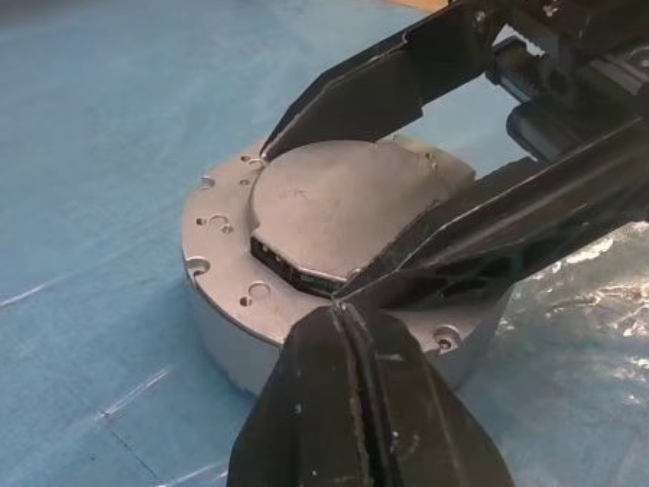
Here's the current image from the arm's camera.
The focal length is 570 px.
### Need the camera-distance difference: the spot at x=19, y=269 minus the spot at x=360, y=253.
Approximately 5.3 centimetres.

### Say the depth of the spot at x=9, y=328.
About 16.7 centimetres.

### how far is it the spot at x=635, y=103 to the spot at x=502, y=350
About 7.9 centimetres, straight-line.

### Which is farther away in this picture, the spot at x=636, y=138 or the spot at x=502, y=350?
The spot at x=502, y=350 is more distant.

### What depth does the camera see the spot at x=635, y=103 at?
Estimated at 12.1 centimetres.

